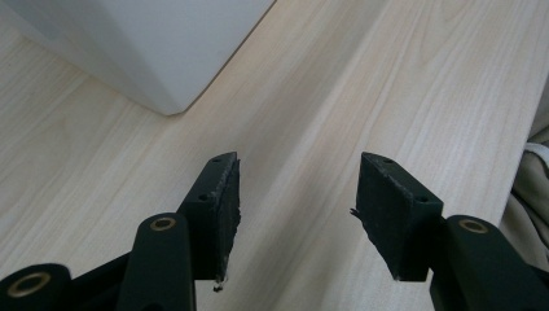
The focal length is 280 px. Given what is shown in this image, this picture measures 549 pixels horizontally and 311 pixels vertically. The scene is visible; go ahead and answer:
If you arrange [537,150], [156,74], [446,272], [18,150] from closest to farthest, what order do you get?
[446,272]
[156,74]
[18,150]
[537,150]

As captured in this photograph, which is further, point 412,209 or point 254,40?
point 254,40

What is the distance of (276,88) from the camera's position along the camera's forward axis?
7.03 inches

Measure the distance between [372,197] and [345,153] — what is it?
0.07m

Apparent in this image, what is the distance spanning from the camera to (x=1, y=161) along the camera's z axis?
0.17 m

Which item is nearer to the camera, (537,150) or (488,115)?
(488,115)

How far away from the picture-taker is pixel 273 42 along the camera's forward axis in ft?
0.62

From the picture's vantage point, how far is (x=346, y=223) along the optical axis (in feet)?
0.50

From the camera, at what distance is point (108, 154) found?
17.0cm

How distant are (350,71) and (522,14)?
0.413ft

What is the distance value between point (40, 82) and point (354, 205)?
219 mm

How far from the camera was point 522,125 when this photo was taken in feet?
0.54

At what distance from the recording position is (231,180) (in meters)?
0.09

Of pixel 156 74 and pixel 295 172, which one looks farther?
pixel 295 172

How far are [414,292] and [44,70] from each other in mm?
267

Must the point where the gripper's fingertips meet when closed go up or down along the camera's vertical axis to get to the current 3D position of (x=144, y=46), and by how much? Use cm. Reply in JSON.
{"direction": "up", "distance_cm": 5.2}

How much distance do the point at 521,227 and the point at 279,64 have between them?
0.22 m

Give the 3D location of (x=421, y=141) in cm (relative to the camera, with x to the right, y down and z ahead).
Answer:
(8.6, -0.8, 16.4)

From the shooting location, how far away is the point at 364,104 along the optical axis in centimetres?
17.3

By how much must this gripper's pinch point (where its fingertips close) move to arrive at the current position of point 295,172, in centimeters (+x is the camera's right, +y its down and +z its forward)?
(0.3, 0.2, 4.8)

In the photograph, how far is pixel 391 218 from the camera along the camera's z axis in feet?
0.26

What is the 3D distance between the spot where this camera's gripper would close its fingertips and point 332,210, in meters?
0.05

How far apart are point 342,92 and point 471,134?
0.260 feet

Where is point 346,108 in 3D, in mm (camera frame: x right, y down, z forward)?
(44, -29, 173)

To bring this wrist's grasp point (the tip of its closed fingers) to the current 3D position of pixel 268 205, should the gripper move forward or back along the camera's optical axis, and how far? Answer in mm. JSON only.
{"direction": "forward", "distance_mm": 43}

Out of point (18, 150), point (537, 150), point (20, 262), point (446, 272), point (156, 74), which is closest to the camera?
point (446, 272)

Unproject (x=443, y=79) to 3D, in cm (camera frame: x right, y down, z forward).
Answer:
(10.6, -4.8, 17.6)
